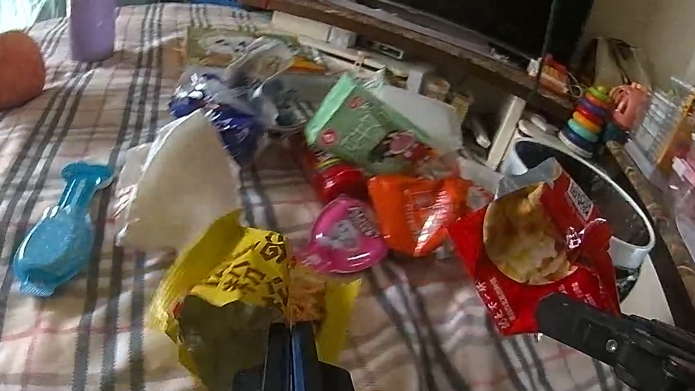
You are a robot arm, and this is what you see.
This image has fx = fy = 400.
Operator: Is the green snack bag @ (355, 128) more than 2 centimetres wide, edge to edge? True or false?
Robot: true
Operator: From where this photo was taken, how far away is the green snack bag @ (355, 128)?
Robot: The camera is 250 millimetres from the green snack bag @ (355, 128).
